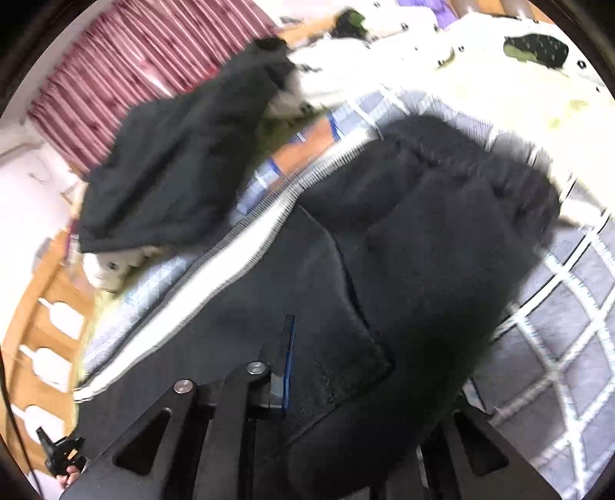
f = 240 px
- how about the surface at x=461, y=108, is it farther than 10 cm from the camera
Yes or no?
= Yes.
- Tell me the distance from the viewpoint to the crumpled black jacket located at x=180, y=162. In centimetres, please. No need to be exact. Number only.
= 29
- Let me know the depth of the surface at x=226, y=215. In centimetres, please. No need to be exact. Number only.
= 32
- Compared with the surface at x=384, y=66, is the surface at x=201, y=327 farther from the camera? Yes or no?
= No.
